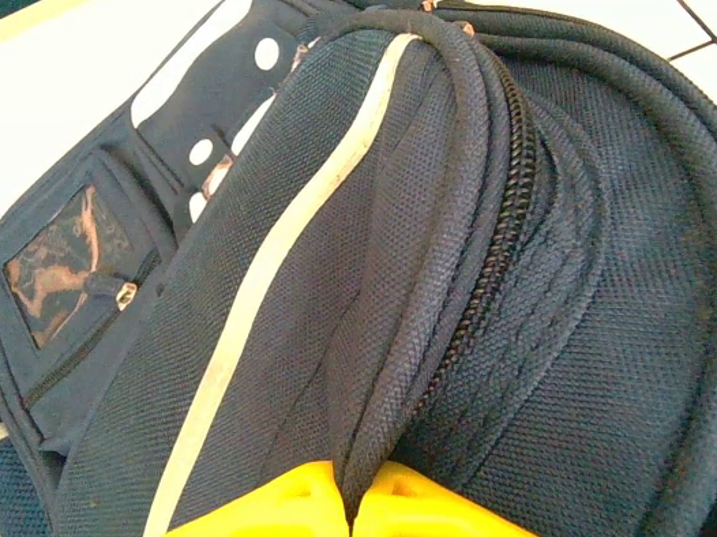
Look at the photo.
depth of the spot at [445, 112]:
3.7 inches
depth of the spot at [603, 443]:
3.4 inches
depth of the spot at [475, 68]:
3.7 inches
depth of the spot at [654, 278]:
3.7 inches
